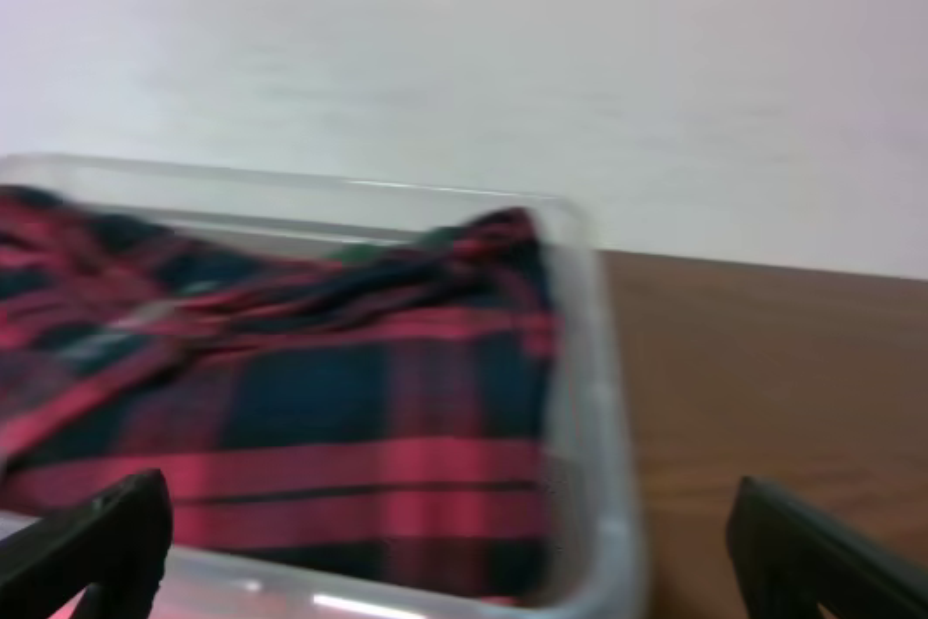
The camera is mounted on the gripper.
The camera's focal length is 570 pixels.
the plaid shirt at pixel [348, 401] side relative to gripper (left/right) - Left.
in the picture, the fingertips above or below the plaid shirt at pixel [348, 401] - Below.
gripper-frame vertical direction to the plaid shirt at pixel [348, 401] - Down.
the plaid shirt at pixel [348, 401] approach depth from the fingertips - 0.076 meters.
